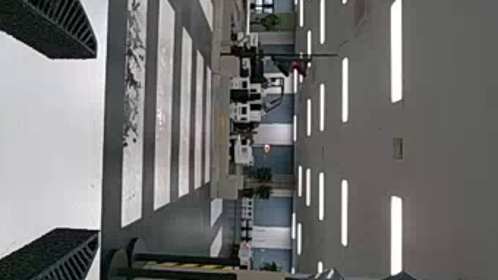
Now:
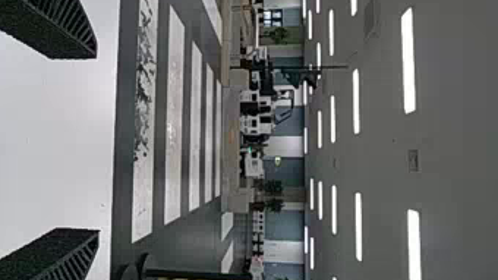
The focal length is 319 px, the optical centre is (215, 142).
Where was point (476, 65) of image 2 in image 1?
[461, 55]
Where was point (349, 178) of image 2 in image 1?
[336, 165]
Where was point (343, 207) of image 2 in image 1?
[330, 194]
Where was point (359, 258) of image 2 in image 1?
[344, 243]
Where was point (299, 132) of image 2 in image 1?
[289, 120]
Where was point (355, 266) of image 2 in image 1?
[340, 250]
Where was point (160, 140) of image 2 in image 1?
[149, 126]
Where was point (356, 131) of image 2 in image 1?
[344, 119]
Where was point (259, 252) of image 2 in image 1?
[248, 238]
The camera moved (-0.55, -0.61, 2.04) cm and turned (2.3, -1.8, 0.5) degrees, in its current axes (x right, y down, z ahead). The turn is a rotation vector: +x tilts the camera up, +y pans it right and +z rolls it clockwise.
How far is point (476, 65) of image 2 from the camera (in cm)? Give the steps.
In image 1: (461, 55)
Lens distortion: small
With the camera's turn undone = (461, 55) rotated by (-2.3, 1.8, -0.5) degrees = (474, 64)
Disparity in x = 474 − 476 = -2 px, too small to triangulate
Estimated depth ≈ 259.8 cm
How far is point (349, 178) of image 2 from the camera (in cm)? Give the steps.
In image 1: (336, 165)
Lens distortion: small
With the camera's turn undone = (336, 165) rotated by (-2.3, 1.8, -0.5) degrees = (348, 177)
Disparity in x = 348 − 349 = -1 px, too small to triangulate
Estimated depth ≈ 662.3 cm
